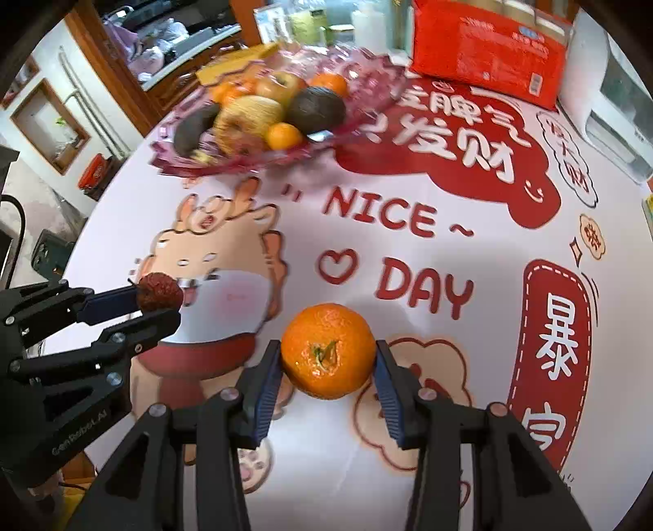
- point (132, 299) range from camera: 127 millimetres.
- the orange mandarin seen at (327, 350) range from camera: 99 millimetres.
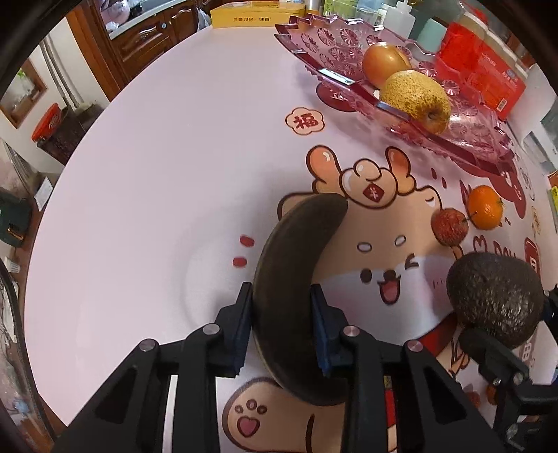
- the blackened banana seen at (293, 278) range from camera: 105 millimetres.
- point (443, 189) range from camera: 160 millimetres.
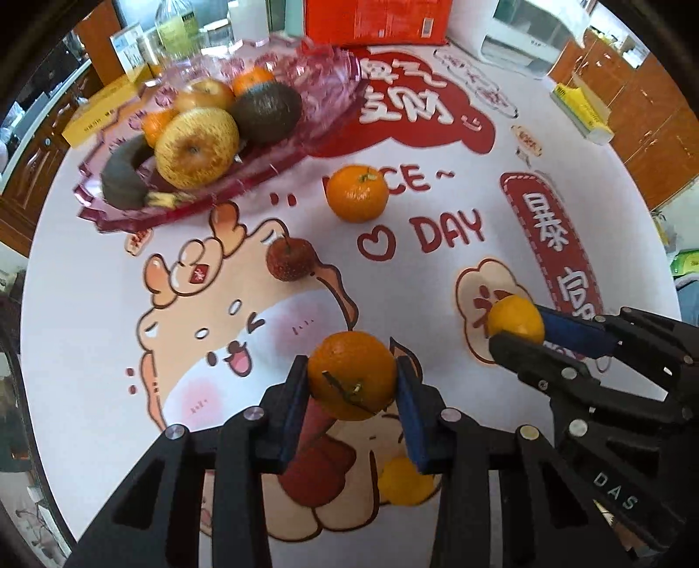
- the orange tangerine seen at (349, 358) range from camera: 107 millimetres.
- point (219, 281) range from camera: 183 millimetres.
